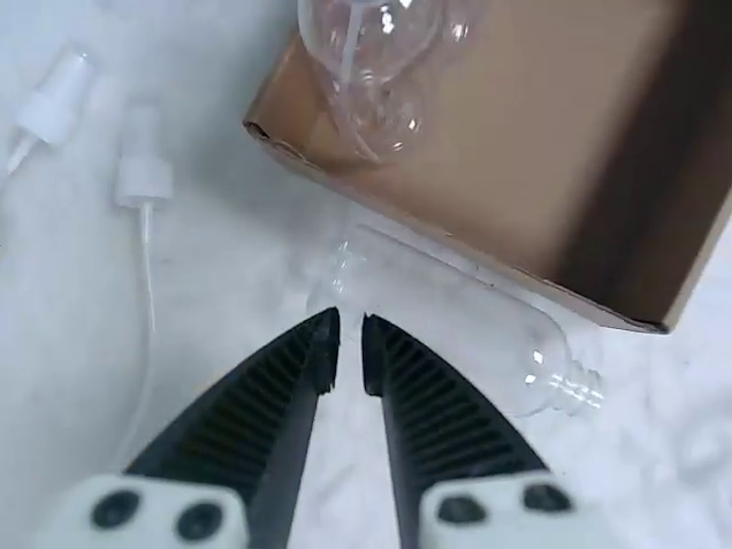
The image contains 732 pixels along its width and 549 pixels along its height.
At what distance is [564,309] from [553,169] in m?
0.06

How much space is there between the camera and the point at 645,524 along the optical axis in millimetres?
211

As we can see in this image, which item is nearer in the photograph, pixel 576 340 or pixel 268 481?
pixel 268 481

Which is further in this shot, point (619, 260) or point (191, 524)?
point (619, 260)

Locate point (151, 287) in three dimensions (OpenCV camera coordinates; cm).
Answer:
(-9.4, 0.6, 22.9)

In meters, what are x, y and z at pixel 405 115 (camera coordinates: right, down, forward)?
(0.018, -0.070, 0.230)

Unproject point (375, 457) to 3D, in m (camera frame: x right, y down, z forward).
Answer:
(0.004, 0.077, 0.218)

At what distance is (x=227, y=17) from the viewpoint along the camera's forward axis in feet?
0.79

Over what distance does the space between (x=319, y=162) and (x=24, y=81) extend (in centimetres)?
14.4

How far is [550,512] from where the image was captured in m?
0.07

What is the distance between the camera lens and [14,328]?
23.0 centimetres

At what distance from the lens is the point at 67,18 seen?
0.24 meters

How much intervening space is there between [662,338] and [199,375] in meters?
0.20

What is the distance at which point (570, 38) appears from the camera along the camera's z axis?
0.755 ft

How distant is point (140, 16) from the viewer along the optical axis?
24.3cm

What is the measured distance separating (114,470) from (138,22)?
0.20m

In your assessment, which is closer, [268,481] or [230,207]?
[268,481]

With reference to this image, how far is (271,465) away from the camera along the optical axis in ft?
0.29

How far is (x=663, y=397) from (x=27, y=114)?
12.11 inches

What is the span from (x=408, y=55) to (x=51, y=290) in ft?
0.61

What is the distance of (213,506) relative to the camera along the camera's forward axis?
0.242 feet
